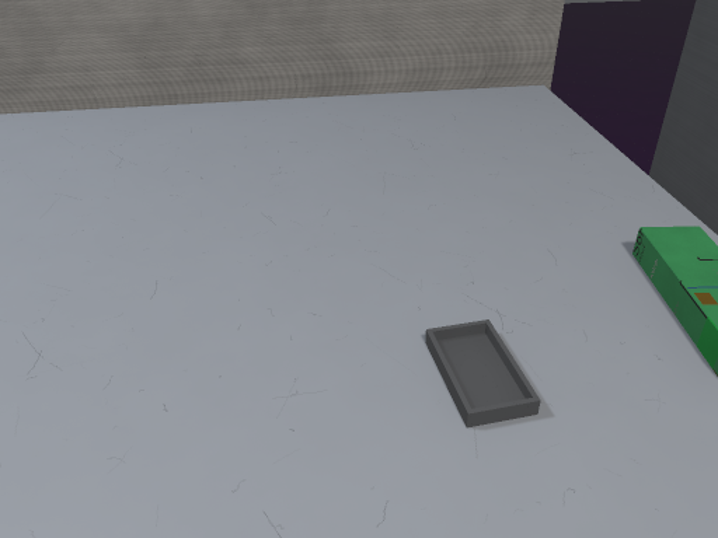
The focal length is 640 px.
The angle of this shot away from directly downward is 56°.
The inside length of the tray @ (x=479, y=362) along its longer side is 80mm.
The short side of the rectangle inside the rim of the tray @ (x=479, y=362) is 43mm.
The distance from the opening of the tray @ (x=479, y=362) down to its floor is 9mm.
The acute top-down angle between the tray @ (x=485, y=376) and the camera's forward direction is 13°.
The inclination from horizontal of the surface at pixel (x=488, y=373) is 0°.
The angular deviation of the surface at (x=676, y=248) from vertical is 90°.
